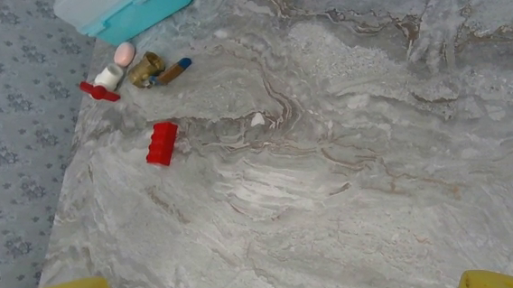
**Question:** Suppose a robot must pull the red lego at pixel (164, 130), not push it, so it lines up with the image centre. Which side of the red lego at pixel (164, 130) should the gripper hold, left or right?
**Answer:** right

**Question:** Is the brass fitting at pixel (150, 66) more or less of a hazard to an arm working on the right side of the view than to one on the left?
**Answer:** less

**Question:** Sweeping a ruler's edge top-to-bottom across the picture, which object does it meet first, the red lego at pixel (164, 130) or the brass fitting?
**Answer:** the brass fitting

